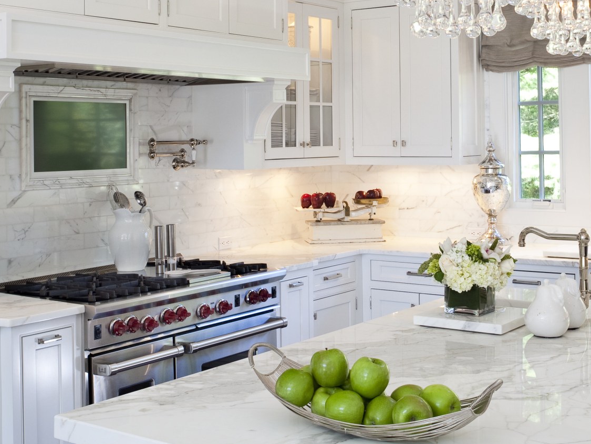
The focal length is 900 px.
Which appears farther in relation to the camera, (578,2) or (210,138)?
(210,138)

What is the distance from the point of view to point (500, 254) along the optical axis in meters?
2.99

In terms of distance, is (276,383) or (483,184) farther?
(483,184)

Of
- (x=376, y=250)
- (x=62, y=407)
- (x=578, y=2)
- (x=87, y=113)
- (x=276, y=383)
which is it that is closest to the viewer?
(x=276, y=383)

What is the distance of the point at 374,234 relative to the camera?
5536 millimetres

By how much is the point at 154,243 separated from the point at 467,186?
2105mm

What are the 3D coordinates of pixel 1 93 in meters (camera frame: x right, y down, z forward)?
(-1.09, -0.48, 3.34)

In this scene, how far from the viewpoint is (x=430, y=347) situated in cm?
257

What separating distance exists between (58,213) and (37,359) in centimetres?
101

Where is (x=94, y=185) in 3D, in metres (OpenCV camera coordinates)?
(-0.97, -0.17, 4.33)

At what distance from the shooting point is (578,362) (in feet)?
7.83

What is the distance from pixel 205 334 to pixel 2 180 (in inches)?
43.5

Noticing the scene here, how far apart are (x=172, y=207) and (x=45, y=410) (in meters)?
1.63

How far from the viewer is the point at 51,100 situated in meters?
4.06

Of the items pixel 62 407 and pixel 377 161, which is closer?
pixel 62 407

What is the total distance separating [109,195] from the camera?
442 centimetres

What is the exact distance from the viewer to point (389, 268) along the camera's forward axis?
5173 mm

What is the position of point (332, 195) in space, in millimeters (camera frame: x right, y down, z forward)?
(225, -163, 5473)

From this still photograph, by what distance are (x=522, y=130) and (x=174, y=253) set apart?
233 cm

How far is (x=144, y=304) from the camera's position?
12.0 ft

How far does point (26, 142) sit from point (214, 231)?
1387 mm

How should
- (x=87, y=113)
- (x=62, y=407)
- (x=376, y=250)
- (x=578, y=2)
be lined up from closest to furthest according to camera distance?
(x=578, y=2) < (x=62, y=407) < (x=87, y=113) < (x=376, y=250)

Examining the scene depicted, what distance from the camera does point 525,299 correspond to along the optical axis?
329cm
